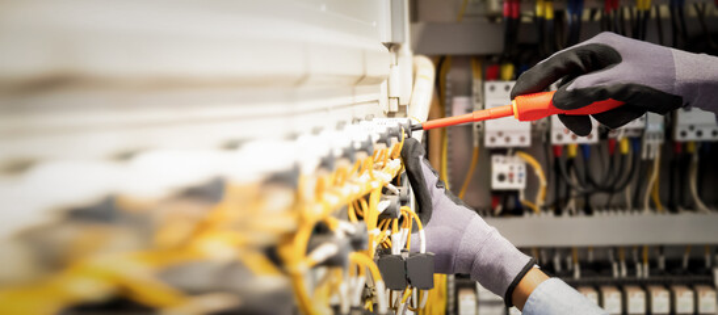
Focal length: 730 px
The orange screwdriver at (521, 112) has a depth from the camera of 0.678 m.
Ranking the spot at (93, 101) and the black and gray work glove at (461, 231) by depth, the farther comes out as the black and gray work glove at (461, 231).
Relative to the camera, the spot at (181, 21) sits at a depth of 0.326 m.
